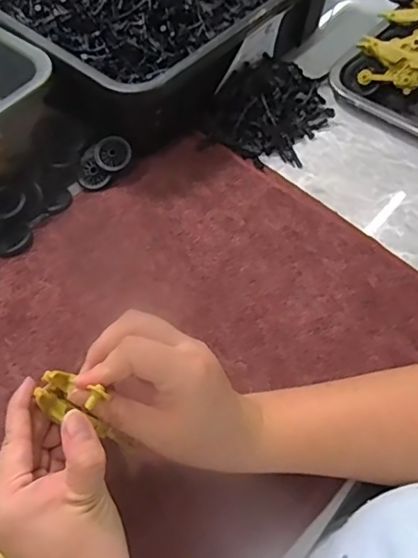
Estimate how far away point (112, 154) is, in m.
0.536
